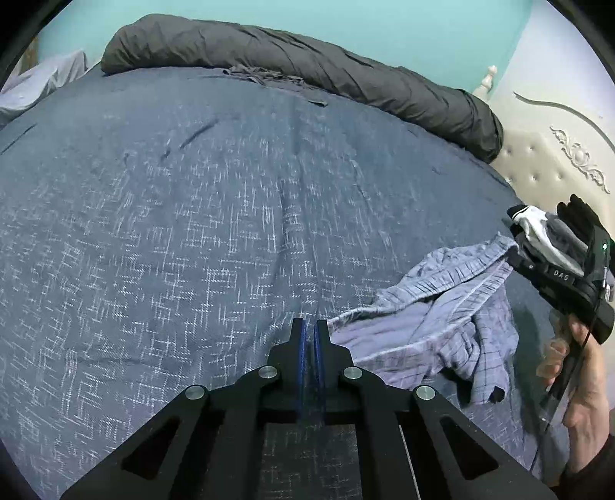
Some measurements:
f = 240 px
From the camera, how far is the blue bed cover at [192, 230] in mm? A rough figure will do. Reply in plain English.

The blue bed cover at [192, 230] is at a depth of 175 mm.

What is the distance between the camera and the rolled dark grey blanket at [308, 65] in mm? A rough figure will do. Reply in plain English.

In camera coordinates, the rolled dark grey blanket at [308, 65] has a depth of 596 mm.

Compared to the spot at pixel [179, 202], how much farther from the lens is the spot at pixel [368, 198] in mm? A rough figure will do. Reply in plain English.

The spot at pixel [368, 198] sits deeper in the scene than the spot at pixel [179, 202], by 103 mm.

